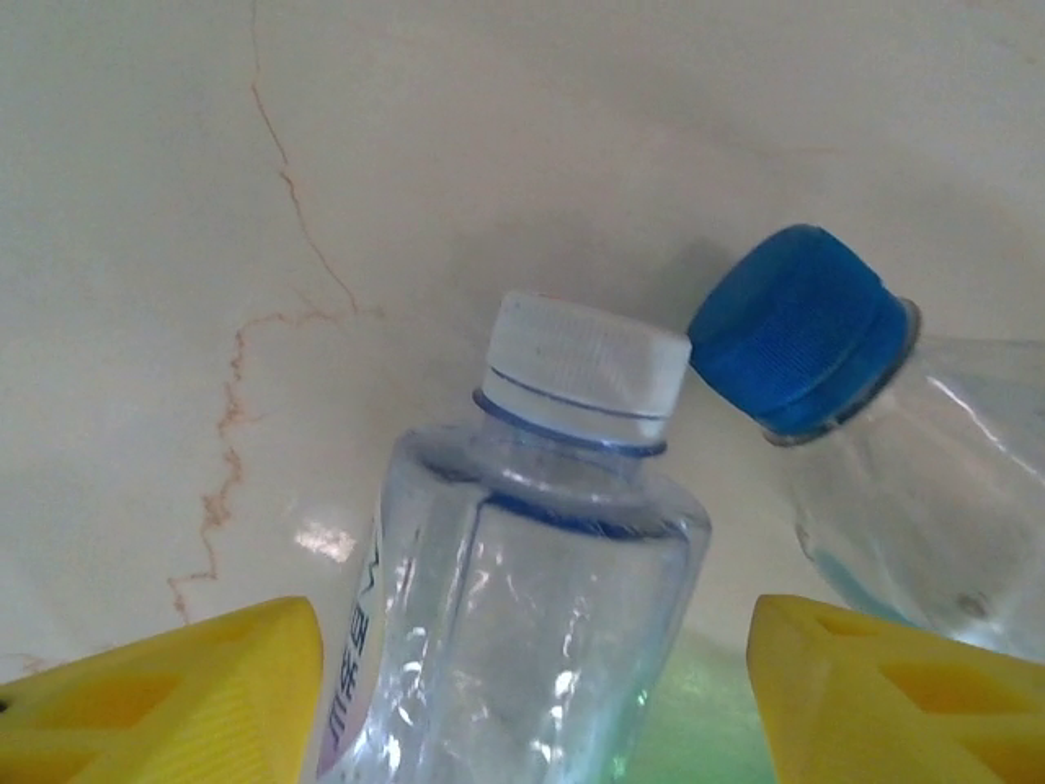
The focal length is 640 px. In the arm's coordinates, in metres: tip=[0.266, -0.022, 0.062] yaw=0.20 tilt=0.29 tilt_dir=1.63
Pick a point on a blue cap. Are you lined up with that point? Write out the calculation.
Blue cap: at (800, 330)
Going straight down, the gripper lands at: (524, 516)
Offset right in the image ≈ 0.039 m
Offset up in the image ≈ 0.042 m
Image right, in the arm's axes = (cos(yaw), sin(yaw)) = (cos(0.20), sin(0.20)) = (0.980, 0.199)
Image up, in the arm's axes = (-sin(yaw), cos(yaw)) = (-0.199, 0.980)
Move = offset right × image right + offset up × image up = 0.039 × (0.980, 0.199) + 0.042 × (-0.199, 0.980) = (0.030, 0.049) m
New position = tip + move = (0.266, -0.022) + (0.030, 0.049) = (0.296, 0.027) m
Distance to move = √(0.030² + 0.049²) = 0.057 m
Lined up (within 0.02 m)? 0.057 ≥ 0.02, so no
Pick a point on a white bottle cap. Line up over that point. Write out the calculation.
White bottle cap: at (585, 374)
Going straight down, the gripper lands at: (524, 516)
Offset right in the image ≈ 0.009 m
Offset up in the image ≈ 0.037 m
Image right, in the arm's axes = (cos(yaw), sin(yaw)) = (cos(0.20), sin(0.20)) = (0.980, 0.199)
Image up, in the arm's axes = (-sin(yaw), cos(yaw)) = (-0.199, 0.980)
Move = offset right × image right + offset up × image up = 0.009 × (0.980, 0.199) + 0.037 × (-0.199, 0.980) = (0.001, 0.038) m
New position = tip + move = (0.266, -0.022) + (0.001, 0.038) = (0.267, 0.016) m
Distance to move = √(0.001² + 0.038²) = 0.038 m
Lined up to begin with (within 0.02 m)? 0.038 ≥ 0.02, so no
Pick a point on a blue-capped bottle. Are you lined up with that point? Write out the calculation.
Blue-capped bottle: at (854, 415)
Going straight down, the gripper lands at: (524, 516)
Offset right in the image ≈ 0.048 m
Offset up in the image ≈ 0.030 m
Image right, in the arm's axes = (cos(yaw), sin(yaw)) = (cos(0.20), sin(0.20)) = (0.980, 0.199)
Image up, in the arm's axes = (-sin(yaw), cos(yaw)) = (-0.199, 0.980)
Move = offset right × image right + offset up × image up = 0.048 × (0.980, 0.199) + 0.030 × (-0.199, 0.980) = (0.041, 0.039) m
New position = tip + move = (0.266, -0.022) + (0.041, 0.039) = (0.307, 0.017) m
Distance to move = √(0.041² + 0.039²) = 0.057 m
Lined up (within 0.02 m)? 0.057 ≥ 0.02, so no
